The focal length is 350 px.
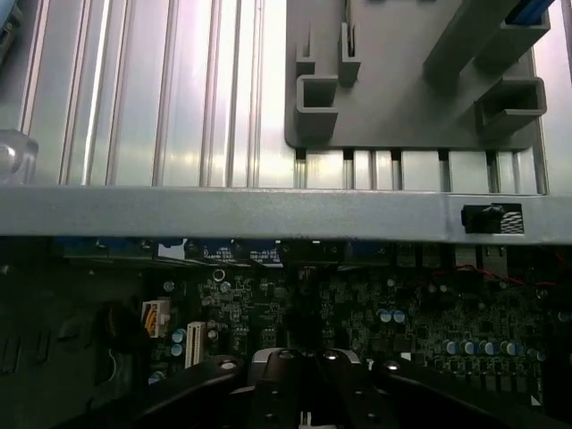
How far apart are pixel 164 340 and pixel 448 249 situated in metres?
0.209

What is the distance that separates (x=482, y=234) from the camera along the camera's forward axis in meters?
0.112

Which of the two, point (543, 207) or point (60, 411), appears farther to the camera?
point (60, 411)

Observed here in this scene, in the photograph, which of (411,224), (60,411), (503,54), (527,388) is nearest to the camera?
(411,224)

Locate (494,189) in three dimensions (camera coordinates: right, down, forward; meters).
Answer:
(0.173, -0.024, 0.288)

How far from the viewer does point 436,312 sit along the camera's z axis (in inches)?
9.87

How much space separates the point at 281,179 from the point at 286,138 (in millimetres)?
34

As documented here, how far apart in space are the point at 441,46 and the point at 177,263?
24.9cm

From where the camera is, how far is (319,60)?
30.1 centimetres

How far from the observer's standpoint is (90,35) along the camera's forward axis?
0.314 meters

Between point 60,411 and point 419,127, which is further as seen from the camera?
point 419,127

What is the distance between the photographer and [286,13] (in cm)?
31.1

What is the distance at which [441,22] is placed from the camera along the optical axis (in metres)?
0.307

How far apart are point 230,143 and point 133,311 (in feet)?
0.495

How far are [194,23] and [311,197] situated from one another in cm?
27.8

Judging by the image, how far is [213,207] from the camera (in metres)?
0.113

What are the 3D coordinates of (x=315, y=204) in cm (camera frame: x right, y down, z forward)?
(1.0, -0.5, 11.3)

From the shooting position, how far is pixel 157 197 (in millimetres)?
114

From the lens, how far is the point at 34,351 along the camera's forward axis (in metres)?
0.148

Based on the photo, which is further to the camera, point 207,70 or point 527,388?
point 207,70

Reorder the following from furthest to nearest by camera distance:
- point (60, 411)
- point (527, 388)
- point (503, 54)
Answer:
point (503, 54)
point (527, 388)
point (60, 411)

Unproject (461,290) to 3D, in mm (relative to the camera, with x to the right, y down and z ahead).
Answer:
(127, 52, 251)

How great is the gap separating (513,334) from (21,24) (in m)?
0.480
